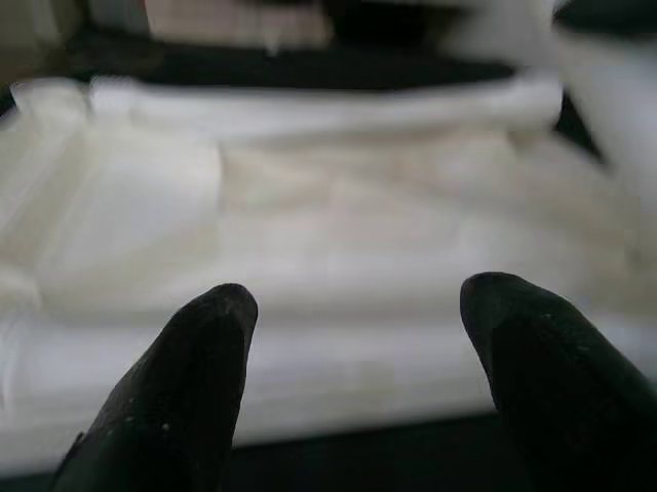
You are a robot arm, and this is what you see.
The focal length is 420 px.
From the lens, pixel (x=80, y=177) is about 26 centimetres away.
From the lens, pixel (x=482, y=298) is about 9 centimetres away.
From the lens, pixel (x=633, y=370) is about 6 centimetres away.
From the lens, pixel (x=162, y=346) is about 7 centimetres away.
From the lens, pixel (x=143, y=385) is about 6 centimetres away.
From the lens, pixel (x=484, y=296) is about 9 centimetres away.
